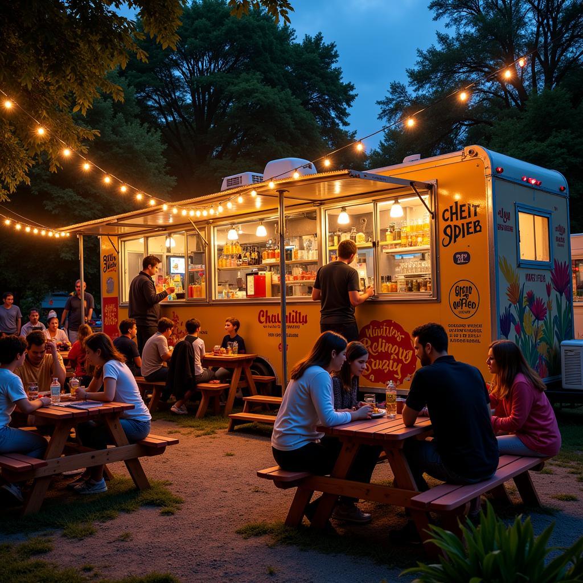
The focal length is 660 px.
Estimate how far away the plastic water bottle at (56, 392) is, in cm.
550.4
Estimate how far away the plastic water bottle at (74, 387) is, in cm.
580.9
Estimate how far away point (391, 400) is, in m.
4.668
